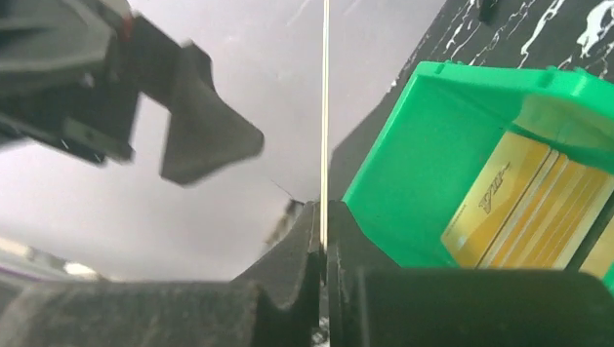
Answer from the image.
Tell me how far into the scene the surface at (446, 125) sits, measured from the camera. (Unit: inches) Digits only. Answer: 10.6
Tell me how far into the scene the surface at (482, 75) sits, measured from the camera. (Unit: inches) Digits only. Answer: 7.5
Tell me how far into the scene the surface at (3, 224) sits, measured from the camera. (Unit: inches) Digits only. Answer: 27.4
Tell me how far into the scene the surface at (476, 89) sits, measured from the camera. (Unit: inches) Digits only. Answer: 8.0
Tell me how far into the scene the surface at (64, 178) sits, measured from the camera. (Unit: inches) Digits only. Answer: 26.0
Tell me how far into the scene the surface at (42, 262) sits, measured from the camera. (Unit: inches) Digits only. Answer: 28.9
